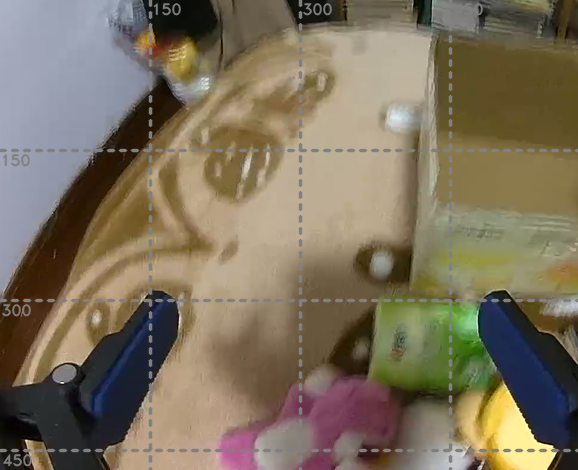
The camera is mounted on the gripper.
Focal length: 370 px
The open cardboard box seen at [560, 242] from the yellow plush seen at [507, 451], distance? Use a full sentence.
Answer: Between the open cardboard box seen at [560, 242] and the yellow plush seen at [507, 451], the distance is 0.114m.
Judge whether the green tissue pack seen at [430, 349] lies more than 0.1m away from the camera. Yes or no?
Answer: yes
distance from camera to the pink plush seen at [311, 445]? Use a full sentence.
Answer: The photo places the pink plush seen at [311, 445] at a depth of 0.173m.
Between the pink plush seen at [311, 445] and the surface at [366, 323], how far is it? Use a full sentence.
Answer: The distance from the surface at [366, 323] to the pink plush seen at [311, 445] is 0.095m.
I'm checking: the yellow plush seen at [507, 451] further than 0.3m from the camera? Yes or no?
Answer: no
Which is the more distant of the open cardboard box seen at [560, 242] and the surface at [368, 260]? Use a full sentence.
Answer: Of the two, the open cardboard box seen at [560, 242] and the surface at [368, 260], the farther is the surface at [368, 260].
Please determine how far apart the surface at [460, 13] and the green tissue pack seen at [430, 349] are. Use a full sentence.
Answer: A straight line from the surface at [460, 13] to the green tissue pack seen at [430, 349] would be 1.008m long.
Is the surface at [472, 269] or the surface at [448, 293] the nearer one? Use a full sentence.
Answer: Checking the surface at [472, 269] against the surface at [448, 293], the one with less depth is the surface at [472, 269].
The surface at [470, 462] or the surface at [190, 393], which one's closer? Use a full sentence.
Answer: In the comparison between the surface at [190, 393] and the surface at [470, 462], the closer to the camera is the surface at [470, 462].
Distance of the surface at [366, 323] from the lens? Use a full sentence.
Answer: Relative to the camera, the surface at [366, 323] sits at a depth of 0.241m.
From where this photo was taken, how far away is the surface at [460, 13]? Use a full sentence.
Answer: The range from the camera to the surface at [460, 13] is 0.816m.
